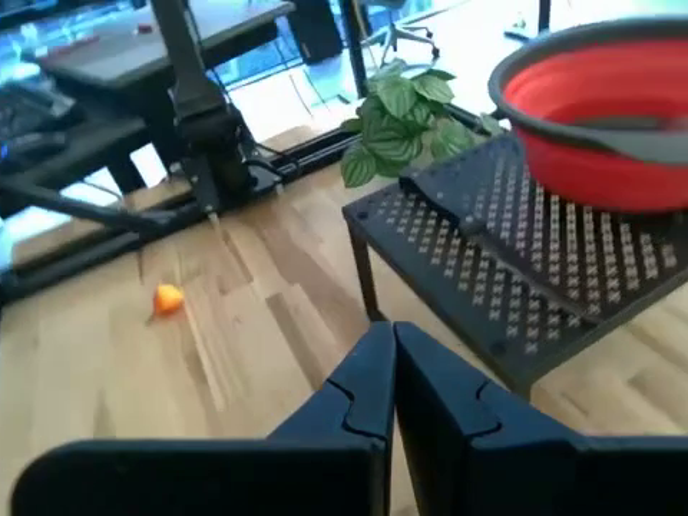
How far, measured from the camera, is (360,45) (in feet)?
8.538

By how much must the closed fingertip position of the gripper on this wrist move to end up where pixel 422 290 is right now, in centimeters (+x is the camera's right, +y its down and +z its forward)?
(4.0, 0.4, 20.8)

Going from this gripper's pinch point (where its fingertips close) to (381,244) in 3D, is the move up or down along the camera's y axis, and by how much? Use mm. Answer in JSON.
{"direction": "up", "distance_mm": 29}

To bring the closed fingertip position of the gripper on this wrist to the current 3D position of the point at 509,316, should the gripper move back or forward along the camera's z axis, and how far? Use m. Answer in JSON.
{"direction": "forward", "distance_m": 0.173}

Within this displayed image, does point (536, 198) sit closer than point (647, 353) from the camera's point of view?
Yes

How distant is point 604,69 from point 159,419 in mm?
510

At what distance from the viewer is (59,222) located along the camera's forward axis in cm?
79.3

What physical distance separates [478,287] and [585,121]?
0.681 feet

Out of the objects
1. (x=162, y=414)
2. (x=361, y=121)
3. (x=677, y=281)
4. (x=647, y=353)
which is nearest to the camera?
(x=677, y=281)

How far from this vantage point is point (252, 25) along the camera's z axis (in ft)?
3.353

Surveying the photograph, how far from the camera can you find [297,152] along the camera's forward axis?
0.775m

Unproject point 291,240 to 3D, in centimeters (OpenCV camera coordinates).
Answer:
(-6.9, -2.4, 61.8)

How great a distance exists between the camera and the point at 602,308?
27.0 centimetres

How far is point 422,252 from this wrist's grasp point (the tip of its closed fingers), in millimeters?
238

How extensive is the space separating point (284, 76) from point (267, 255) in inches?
128.86

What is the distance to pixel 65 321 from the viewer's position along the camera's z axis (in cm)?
59.0

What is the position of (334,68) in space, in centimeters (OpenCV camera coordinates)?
(-6.9, -143.3, 350.0)

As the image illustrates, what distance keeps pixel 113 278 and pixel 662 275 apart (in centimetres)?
62.6

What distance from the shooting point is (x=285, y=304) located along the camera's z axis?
52.9cm

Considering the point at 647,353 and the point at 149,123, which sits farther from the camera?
the point at 149,123

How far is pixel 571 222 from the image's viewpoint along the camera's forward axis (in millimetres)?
332

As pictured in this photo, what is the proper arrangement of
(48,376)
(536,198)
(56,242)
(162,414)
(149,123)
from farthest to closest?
(149,123) → (56,242) → (48,376) → (162,414) → (536,198)

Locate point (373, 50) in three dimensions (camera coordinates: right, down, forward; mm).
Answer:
(216, -1515, 3384)

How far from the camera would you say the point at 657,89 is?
372mm

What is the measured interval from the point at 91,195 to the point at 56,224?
77mm

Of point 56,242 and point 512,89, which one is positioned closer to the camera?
point 512,89

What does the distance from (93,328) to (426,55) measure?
127.01 inches
